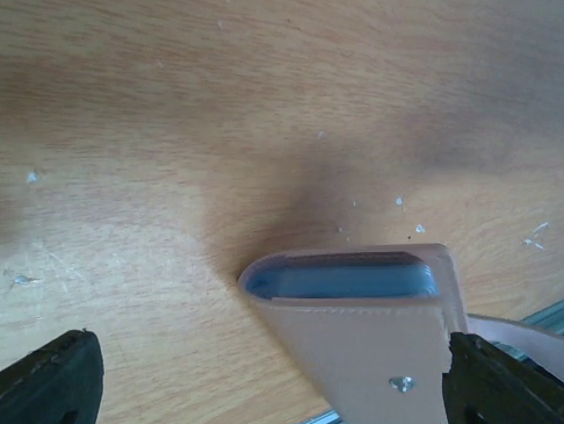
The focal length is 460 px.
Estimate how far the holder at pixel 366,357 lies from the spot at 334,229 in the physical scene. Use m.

0.058 m.

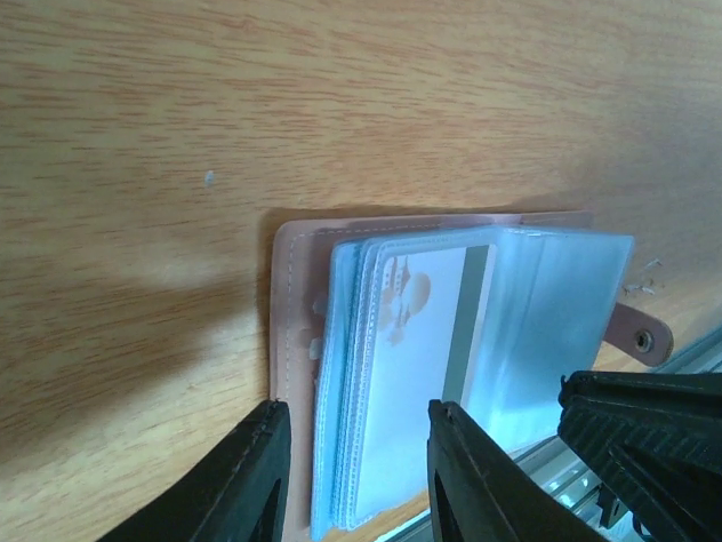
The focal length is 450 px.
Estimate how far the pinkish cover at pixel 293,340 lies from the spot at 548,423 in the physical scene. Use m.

0.133 m.

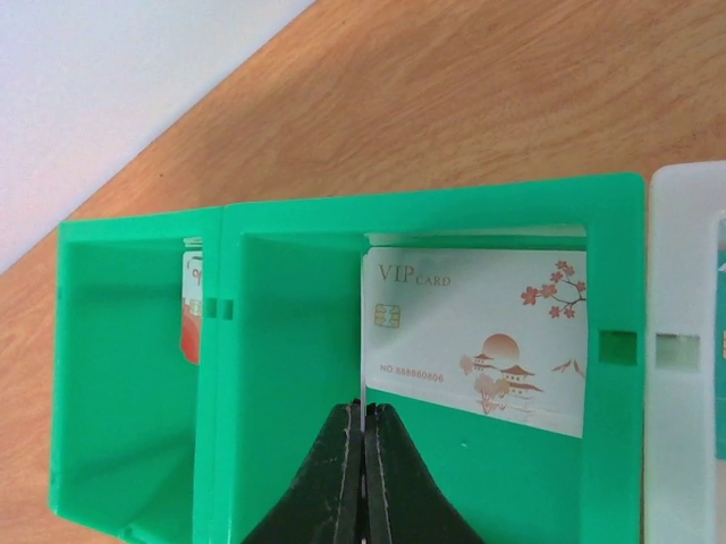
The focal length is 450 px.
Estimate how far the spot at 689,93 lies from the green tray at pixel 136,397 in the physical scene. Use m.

0.277 m.

